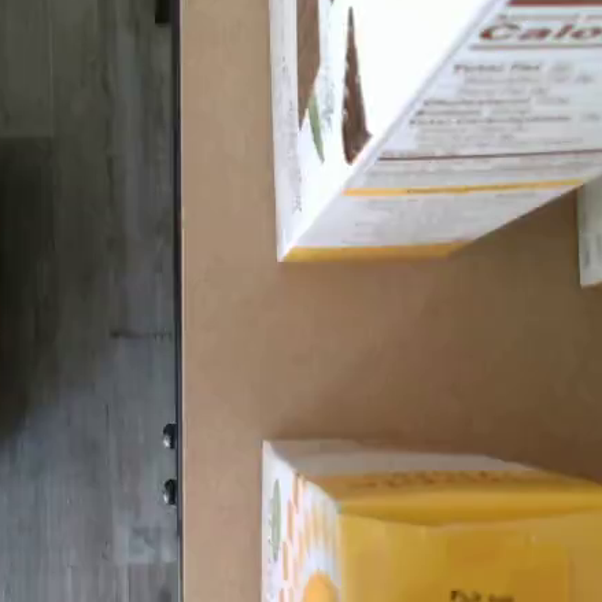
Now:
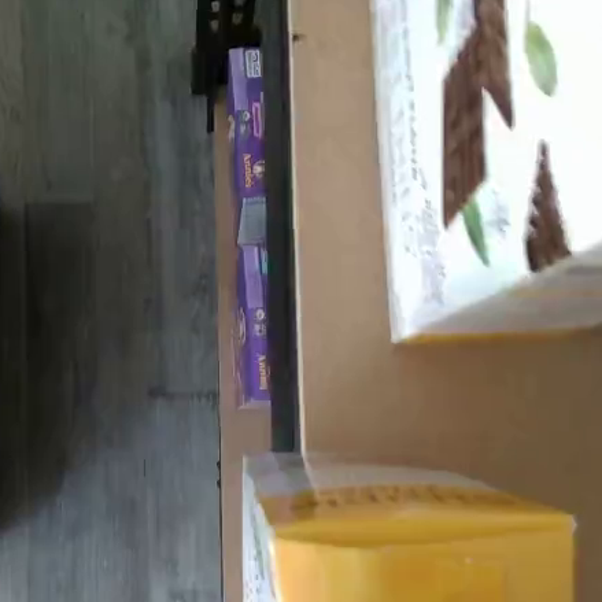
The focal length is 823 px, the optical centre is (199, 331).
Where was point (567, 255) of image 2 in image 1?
[368, 138]
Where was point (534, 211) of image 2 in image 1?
[346, 92]
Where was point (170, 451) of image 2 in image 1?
[133, 392]
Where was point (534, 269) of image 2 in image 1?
[349, 160]
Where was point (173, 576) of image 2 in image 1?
[136, 515]
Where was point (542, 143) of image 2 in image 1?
[350, 11]
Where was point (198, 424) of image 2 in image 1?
[160, 365]
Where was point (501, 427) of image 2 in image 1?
[389, 349]
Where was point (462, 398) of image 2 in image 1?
[350, 319]
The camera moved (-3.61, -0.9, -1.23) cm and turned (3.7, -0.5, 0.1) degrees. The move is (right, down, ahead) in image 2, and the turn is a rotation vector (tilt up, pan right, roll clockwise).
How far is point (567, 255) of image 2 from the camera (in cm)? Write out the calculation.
Same point in image 1: (368, 138)
Lens distortion: small
Corrected for the turn = (368, 138) rotated by (-3.7, 0.5, -0.1) degrees = (373, 193)
Parallax in x = 373 − 567 = -194 px
Pixels from centre = 373 − 199 = 174 px
Depth = (focal length × move right − pixels from centre × move ahead) / parallax = (823 × (-3.61) − 174 × (-1.23)) / (-194) = (-2971.03 − (-214.02)) / (-194) = -2757.01 / (-194) = 14.2 cm
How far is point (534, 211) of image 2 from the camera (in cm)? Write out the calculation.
Same point in image 1: (346, 92)
Lens distortion: small
Corrected for the turn = (346, 92) rotated by (-3.7, 0.5, -0.1) degrees = (351, 148)
Parallax in x = 351 − 534 = -183 px
Pixels from centre = 351 − 199 = 152 px
Depth = (focal length × move right − pixels from centre × move ahead) / parallax = (823 × (-3.61) − 152 × (-1.23)) / (-183) = (-2971.03 − (-186.96)) / (-183) = -2784.07 / (-183) = 15.2 cm
